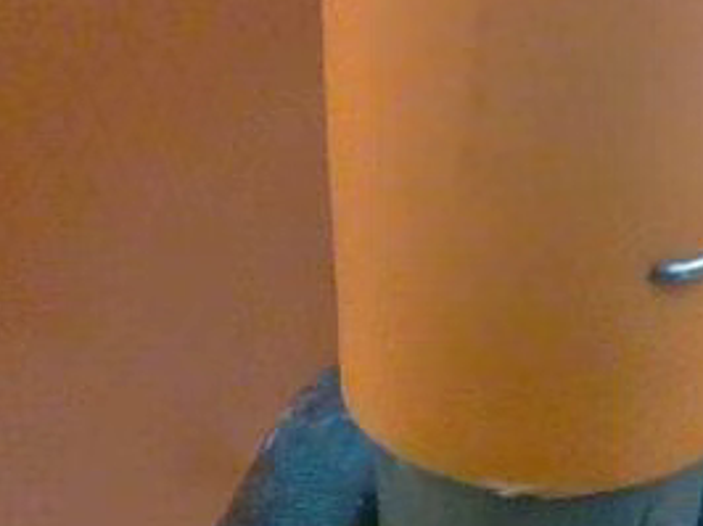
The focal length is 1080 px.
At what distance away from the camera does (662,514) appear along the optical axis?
0.059 m

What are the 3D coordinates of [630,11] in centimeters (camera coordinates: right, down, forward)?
(1.3, -1.2, 5.2)

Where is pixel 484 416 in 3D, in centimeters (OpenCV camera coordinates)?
(0.7, 0.8, 5.5)

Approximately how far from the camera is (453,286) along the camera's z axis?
54 mm

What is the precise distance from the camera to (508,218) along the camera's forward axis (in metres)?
0.053

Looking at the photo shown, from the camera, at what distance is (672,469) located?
0.187 ft

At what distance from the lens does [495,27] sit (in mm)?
53

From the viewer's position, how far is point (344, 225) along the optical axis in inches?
2.29

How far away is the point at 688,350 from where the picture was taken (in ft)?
0.179

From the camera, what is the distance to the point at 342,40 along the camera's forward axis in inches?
2.27

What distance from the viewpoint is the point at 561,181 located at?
0.053 m
